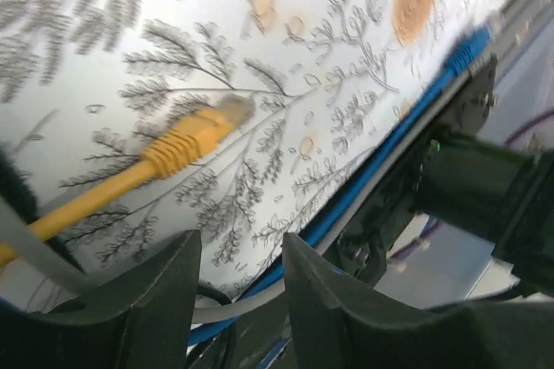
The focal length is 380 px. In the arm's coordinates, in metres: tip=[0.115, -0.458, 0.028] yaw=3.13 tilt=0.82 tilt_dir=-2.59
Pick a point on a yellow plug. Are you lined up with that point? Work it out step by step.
Yellow plug: at (194, 136)
Going straight down, the gripper lands at: (217, 227)
Error right in the image ≈ -0.018 m
Error up in the image ≈ 0.047 m
Image right, in the arm's axes = (cos(yaw), sin(yaw)) = (cos(3.13), sin(3.13)) = (-1.000, 0.012)
Image up, in the arm's axes = (-sin(yaw), cos(yaw)) = (-0.012, -1.000)
Move = error right × image right + error up × image up = -0.018 × (-1.000, 0.012) + 0.047 × (-0.012, -1.000) = (0.017, -0.047) m
Goal = tip + move = (0.115, -0.458) + (0.017, -0.047) = (0.132, -0.505) m
Distance to move = √(0.017² + (-0.047)²) = 0.050 m
Lined up (within 0.02 m)? 0.050 ≥ 0.02, so no
